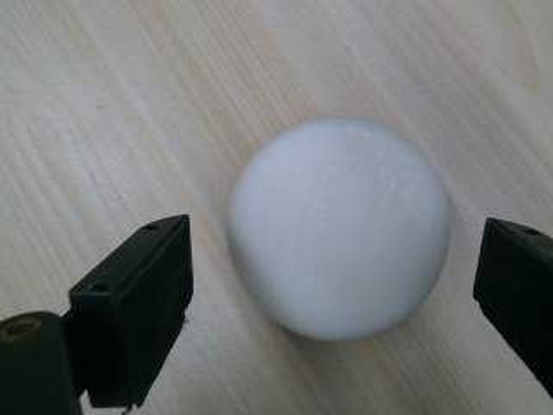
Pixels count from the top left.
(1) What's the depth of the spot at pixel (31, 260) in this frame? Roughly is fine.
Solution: 14cm.
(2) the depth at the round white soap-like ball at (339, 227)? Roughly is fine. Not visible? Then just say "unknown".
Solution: 10cm.
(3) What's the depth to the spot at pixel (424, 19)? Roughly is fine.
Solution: 14cm.
